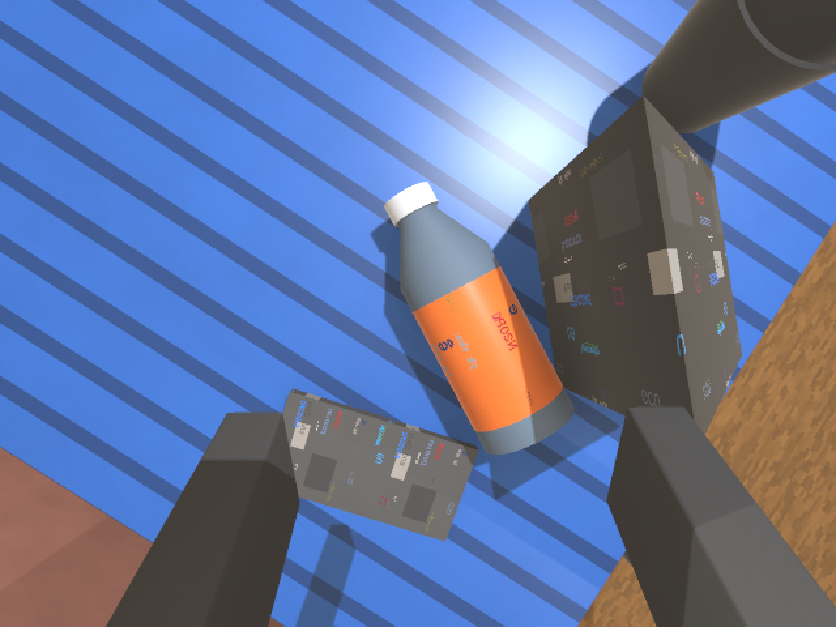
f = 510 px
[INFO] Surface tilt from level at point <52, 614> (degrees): 90
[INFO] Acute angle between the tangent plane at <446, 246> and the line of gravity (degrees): 61
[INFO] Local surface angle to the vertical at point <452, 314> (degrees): 68
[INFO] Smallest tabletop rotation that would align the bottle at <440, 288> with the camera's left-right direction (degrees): 62
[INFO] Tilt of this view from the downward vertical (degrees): 2
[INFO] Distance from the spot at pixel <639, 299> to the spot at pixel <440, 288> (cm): 11
